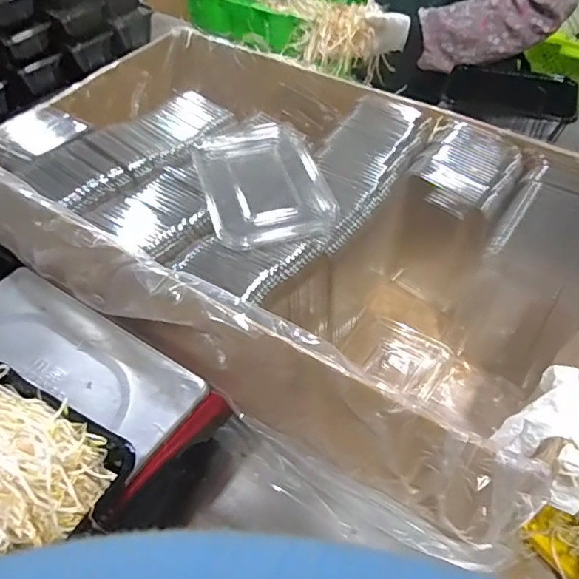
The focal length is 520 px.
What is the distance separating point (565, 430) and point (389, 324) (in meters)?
0.332

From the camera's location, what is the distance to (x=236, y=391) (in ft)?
1.728

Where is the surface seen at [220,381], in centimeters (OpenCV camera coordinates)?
(-6.8, 9.7, 52.3)

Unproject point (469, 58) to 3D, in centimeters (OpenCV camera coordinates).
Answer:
(30.0, -37.6, 89.1)

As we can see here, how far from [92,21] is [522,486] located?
3.968 ft

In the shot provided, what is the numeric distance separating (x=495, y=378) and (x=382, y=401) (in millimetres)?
287

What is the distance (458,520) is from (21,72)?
1.127m

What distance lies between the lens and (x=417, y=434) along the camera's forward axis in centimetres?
38.9

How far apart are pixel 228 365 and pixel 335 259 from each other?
158 millimetres

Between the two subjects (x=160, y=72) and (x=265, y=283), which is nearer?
(x=265, y=283)

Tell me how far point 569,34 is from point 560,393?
187.2 cm

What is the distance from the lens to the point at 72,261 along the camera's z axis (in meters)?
0.568

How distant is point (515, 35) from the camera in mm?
864

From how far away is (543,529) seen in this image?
1.585ft

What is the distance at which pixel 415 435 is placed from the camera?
1.283 ft

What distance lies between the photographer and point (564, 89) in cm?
77.4

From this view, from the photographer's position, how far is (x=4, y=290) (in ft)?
1.988

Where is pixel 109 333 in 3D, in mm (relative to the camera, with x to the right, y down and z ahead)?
(-195, 52, 575)

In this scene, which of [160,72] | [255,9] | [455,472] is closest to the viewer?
[455,472]

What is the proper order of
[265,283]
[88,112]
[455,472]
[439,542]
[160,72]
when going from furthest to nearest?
[160,72] > [88,112] > [265,283] > [439,542] > [455,472]

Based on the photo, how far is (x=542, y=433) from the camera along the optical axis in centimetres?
37.6

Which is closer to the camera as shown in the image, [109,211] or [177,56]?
[109,211]
